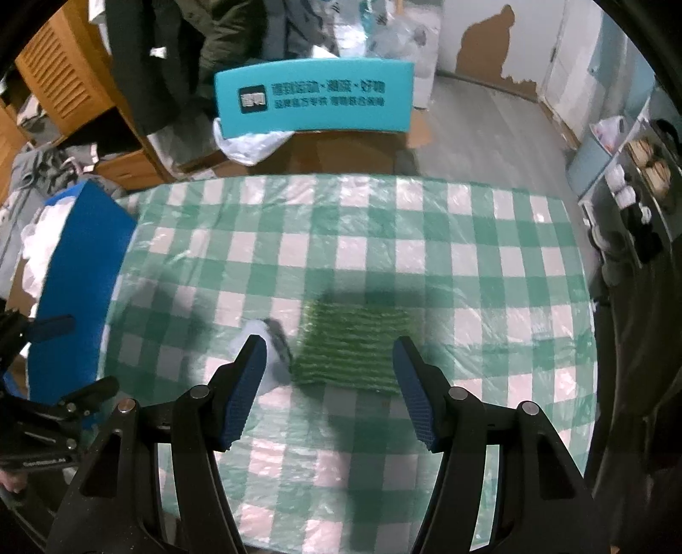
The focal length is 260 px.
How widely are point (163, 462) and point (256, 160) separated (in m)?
0.483

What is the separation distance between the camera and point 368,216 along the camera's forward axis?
26.9cm

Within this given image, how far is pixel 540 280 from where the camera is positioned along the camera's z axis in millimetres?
222

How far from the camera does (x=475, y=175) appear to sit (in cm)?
73.9

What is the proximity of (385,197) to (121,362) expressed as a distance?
1.158ft

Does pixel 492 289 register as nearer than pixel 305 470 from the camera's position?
No

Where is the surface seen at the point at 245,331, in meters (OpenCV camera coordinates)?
(-0.069, 0.046, 0.203)

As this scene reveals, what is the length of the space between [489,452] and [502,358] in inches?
3.70

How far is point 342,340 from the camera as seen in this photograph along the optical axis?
0.221 m

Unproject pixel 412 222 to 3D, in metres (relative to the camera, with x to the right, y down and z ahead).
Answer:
(0.086, -0.056, 0.263)

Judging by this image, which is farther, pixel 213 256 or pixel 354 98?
pixel 354 98

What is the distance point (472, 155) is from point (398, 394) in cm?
90.2

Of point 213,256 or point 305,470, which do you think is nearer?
point 305,470

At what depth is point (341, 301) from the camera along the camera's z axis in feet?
0.816

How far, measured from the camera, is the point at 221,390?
0.252ft

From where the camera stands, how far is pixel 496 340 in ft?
0.703

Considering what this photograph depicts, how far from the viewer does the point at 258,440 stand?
198 mm

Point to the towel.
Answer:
(268, 341)
